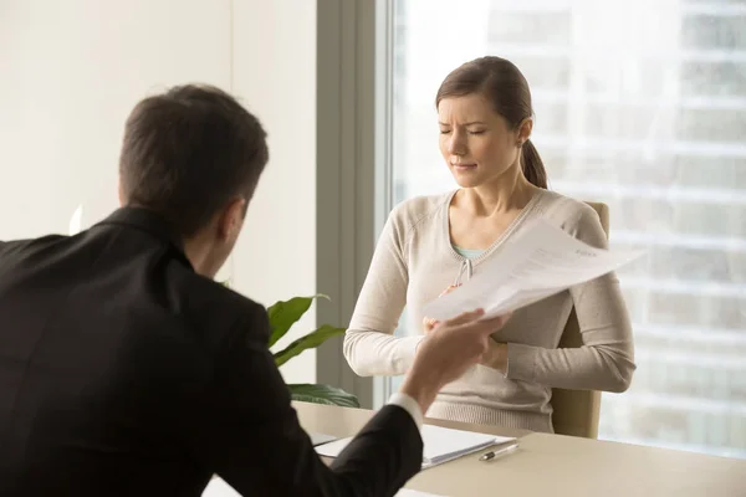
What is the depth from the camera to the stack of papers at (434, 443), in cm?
320.4
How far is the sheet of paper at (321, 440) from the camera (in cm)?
324.7
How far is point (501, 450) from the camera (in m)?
3.18
